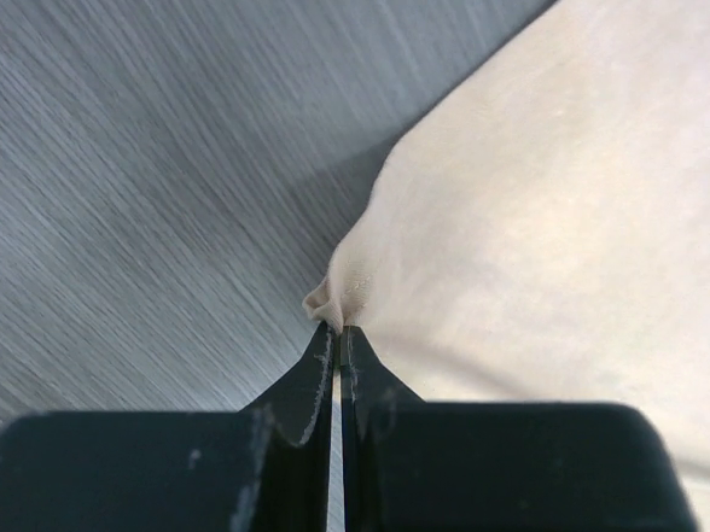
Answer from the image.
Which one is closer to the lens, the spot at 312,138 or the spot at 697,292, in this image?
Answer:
the spot at 312,138
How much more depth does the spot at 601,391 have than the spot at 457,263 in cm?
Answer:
4.1 centimeters
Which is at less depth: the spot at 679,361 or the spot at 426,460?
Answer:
the spot at 426,460
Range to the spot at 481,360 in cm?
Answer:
24.5 centimeters
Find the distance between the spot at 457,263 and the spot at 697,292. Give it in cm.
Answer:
15.7 centimeters
